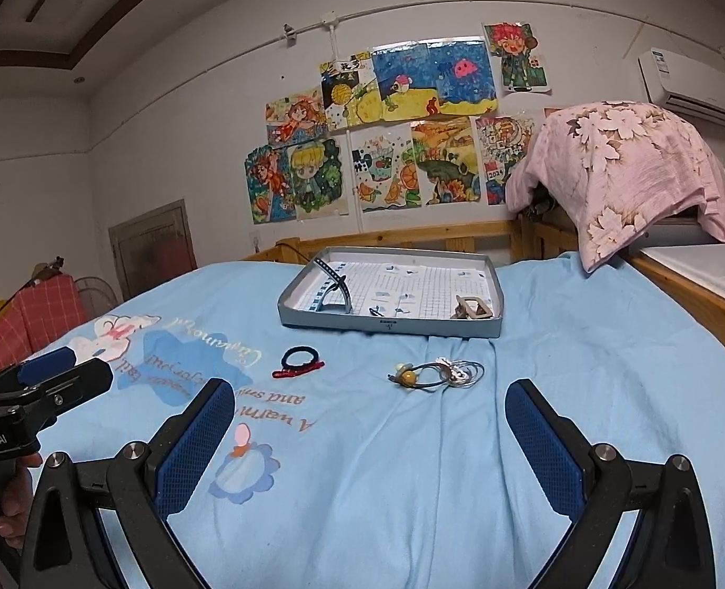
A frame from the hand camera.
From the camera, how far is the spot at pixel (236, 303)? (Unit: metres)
0.544
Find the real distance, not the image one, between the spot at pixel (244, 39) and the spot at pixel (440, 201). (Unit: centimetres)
132.4
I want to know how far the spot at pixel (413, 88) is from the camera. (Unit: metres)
1.134
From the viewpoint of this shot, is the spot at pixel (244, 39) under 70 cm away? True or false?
False
